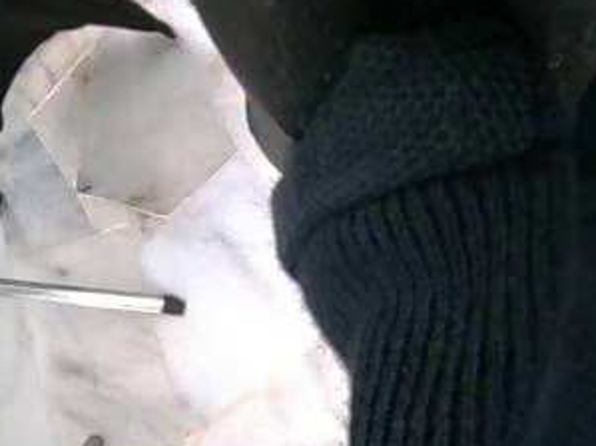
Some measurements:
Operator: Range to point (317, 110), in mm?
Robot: 68mm.
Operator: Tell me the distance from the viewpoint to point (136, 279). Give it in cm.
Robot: About 118.8cm from the camera.
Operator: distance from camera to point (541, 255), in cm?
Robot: It's 6.1cm away.
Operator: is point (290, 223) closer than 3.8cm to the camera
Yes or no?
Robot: no
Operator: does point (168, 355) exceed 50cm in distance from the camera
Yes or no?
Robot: yes
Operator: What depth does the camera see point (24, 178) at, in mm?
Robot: Approximately 1302mm.
